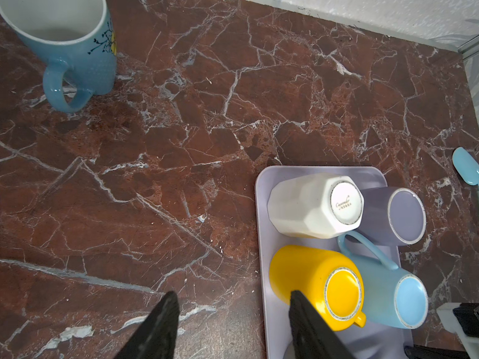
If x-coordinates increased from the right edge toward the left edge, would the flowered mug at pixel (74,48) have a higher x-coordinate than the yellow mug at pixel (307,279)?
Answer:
yes
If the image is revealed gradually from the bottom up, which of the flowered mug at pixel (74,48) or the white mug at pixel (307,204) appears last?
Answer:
the flowered mug
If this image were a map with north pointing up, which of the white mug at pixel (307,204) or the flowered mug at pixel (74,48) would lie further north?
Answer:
the flowered mug
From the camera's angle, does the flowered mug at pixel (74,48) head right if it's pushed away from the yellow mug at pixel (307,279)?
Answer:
no
